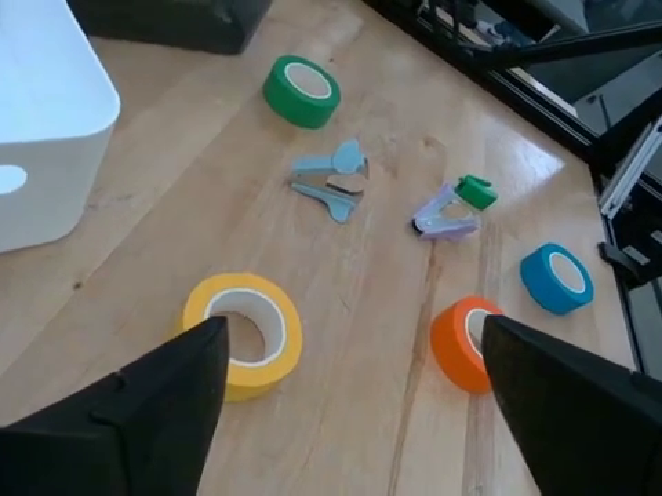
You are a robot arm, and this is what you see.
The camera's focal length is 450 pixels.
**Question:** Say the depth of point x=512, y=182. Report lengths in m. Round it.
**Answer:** 0.50 m.

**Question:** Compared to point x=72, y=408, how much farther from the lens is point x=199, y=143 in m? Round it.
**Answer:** 0.24 m.

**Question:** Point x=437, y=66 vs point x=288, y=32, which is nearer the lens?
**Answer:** Point x=288, y=32.

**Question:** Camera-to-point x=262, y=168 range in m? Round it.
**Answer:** 0.32 m.

